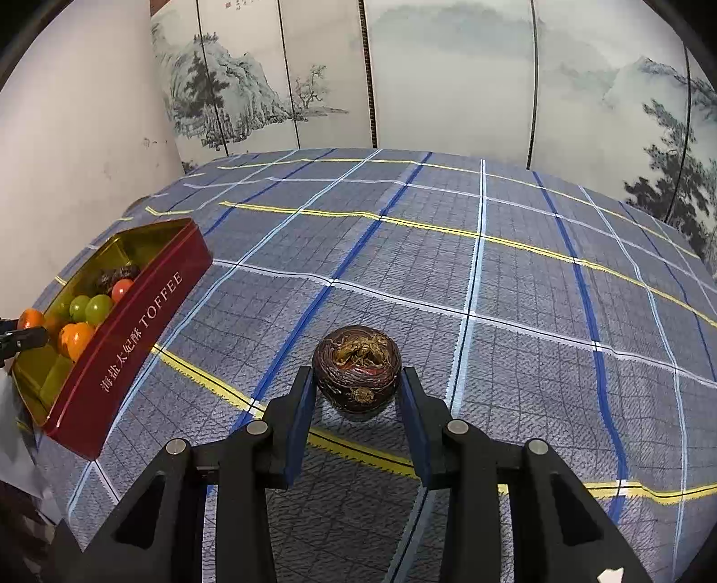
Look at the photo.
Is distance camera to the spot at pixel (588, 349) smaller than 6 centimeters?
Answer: No
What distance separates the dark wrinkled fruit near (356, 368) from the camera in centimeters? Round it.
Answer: 11 centimeters
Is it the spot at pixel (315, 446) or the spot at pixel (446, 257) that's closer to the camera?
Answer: The spot at pixel (315, 446)
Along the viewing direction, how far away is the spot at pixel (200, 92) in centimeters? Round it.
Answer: 105 centimeters
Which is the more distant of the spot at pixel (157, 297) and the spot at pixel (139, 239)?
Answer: The spot at pixel (139, 239)
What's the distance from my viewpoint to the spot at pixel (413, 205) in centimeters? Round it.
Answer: 31 centimeters
